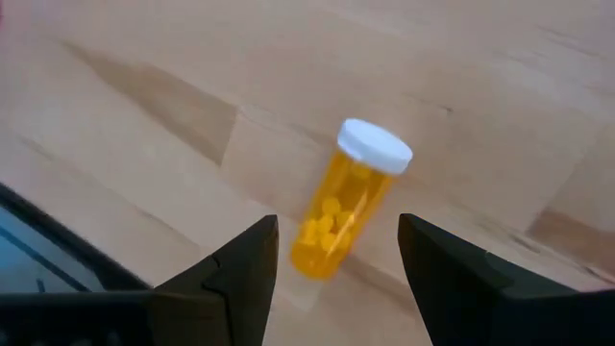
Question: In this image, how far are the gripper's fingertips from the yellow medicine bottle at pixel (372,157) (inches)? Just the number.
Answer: 1.0

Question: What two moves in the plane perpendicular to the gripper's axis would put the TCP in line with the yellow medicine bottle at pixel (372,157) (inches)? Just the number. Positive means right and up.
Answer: 0.4, 0.9

